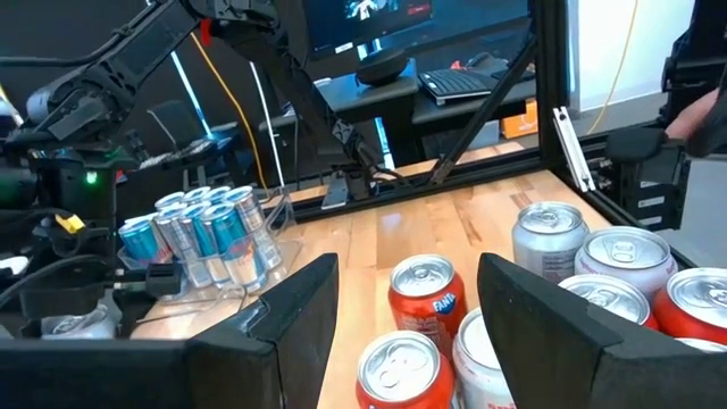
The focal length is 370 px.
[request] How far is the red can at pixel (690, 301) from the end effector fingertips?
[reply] 223 mm away.
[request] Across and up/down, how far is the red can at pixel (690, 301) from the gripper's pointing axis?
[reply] You'd move 188 mm to the right and 75 mm down.
